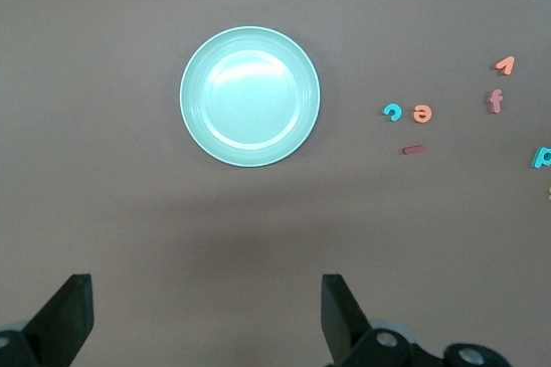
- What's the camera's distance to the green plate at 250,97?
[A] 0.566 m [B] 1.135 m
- [A]
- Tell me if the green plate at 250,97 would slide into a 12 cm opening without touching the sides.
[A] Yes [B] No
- [B]
